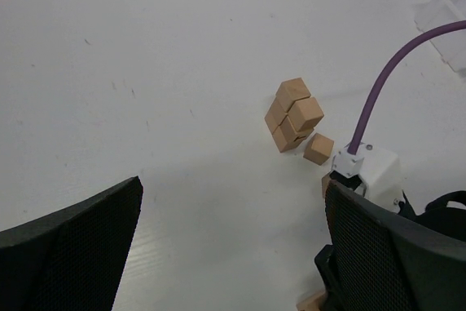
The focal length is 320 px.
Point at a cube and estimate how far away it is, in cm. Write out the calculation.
Pixel: (318, 149)
Endpoints: (312, 161), (324, 137)
Apparent size = √((324 - 312)² + (161 - 137)²) = 27 px
Real size ≈ 3.9 cm
Distance from the camera = focal length × real size / apparent size = 320 × 3.9 / 27 = 46.2 cm
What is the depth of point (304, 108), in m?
0.399
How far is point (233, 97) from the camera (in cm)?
48.8
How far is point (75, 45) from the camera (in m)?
0.464
